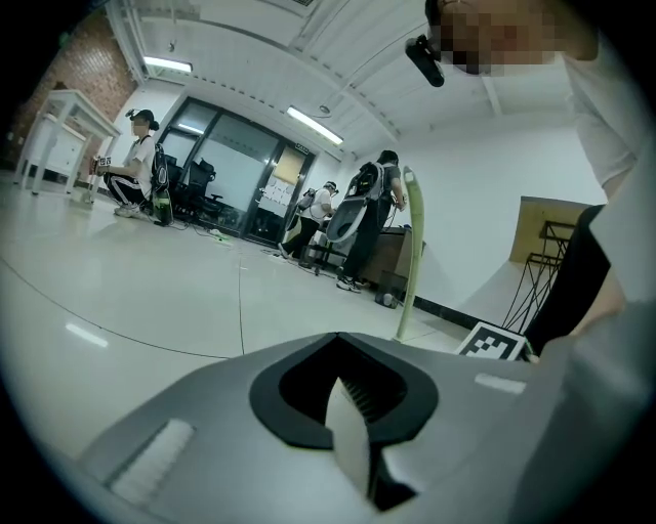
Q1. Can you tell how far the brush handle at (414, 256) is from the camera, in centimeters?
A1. The brush handle at (414, 256) sits about 24.5 cm away.

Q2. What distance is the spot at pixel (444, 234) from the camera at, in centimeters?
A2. It's roughly 151.0 cm from the lens.

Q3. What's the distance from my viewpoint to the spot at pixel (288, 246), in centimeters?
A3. Looks like 224.3 cm.

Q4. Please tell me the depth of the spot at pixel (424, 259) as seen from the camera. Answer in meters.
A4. It's 1.637 m away.

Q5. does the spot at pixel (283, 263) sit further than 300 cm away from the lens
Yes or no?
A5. no

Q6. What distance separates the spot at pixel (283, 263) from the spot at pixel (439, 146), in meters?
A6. It comes to 2.711 m.

